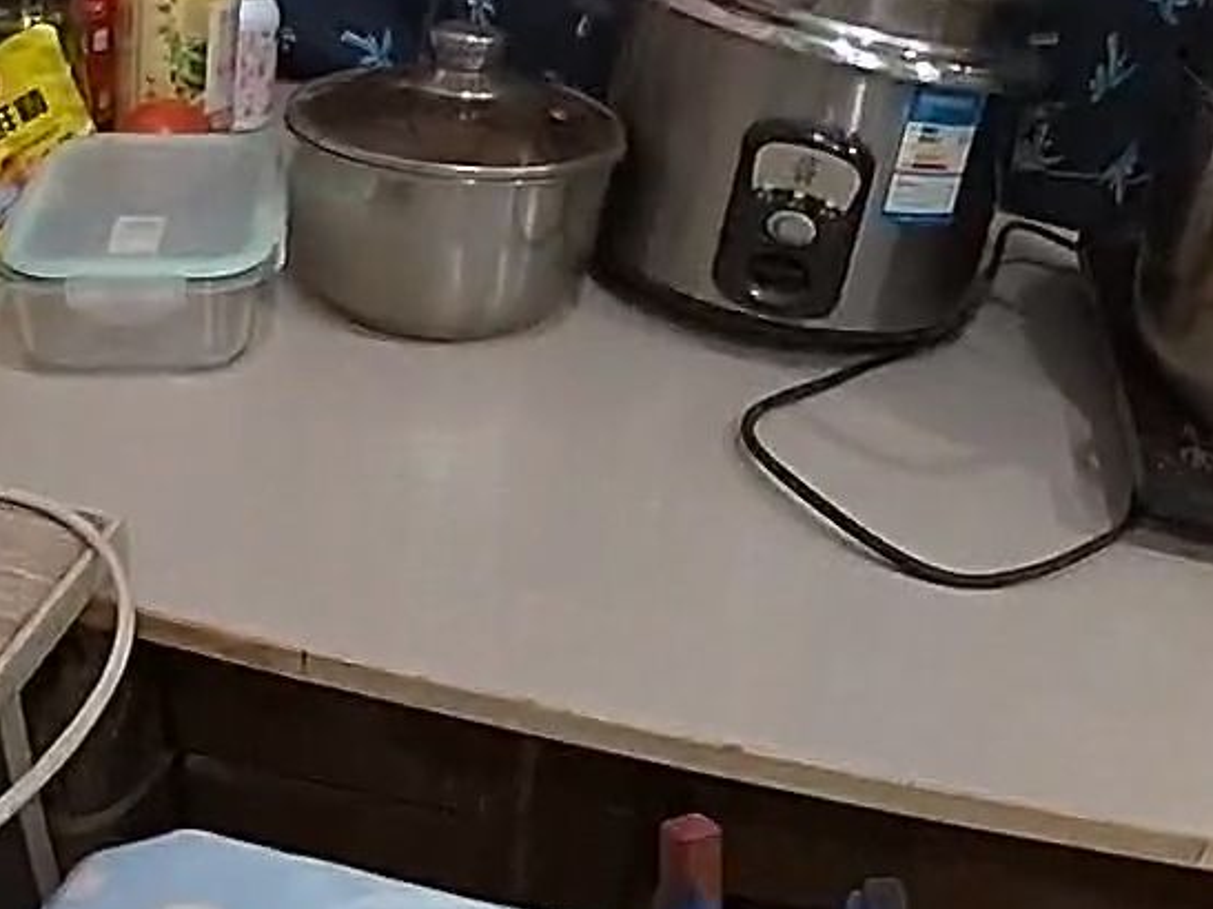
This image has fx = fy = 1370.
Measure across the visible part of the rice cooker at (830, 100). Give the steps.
Actual size ≈ 22.7 cm
Opposite edges: (620, 44), (1010, 148)
Size in the image = √((1010 − 620)² + (148 − 44)²) = 404 px
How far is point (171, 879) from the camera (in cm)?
44.7
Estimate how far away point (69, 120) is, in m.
0.729
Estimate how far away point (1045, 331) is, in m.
0.908
